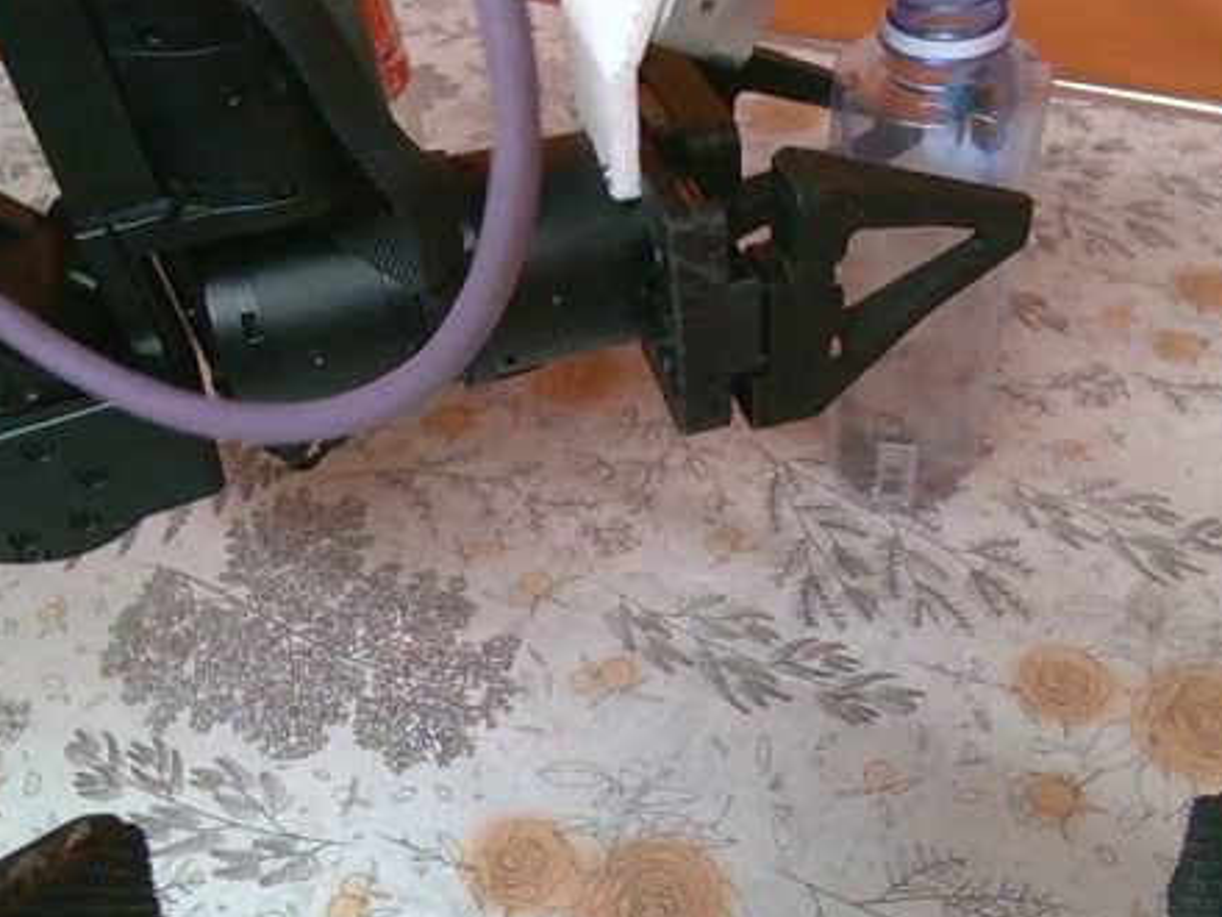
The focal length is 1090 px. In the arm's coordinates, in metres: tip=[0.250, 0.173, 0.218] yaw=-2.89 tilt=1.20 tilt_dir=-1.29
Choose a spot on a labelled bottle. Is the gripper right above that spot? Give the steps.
Labelled bottle: pixel (940, 93)
Spot straight below the gripper: below the picture
Error right in the picture ≈ 0.068 m
Error up in the picture ≈ 0.214 m
Picture right, in the arm's axes = (cos(yaw), sin(yaw)) = (cos(-2.89), sin(-2.89)) = (-0.969, -0.249)
Picture up, in the arm's axes = (-sin(yaw), cos(yaw)) = (0.249, -0.969)
Move = error right × picture right + error up × picture up = 0.068 × (-0.969, -0.249) + 0.214 × (0.249, -0.969) = (-0.013, -0.224) m
Goal = tip + move = (0.250, 0.173) + (-0.013, -0.224) = (0.237, -0.051) m
Distance to move = √((-0.013)² + (-0.224)²) = 0.224 m
Lined up (within 0.02 m)? 0.224 ≥ 0.02, so no
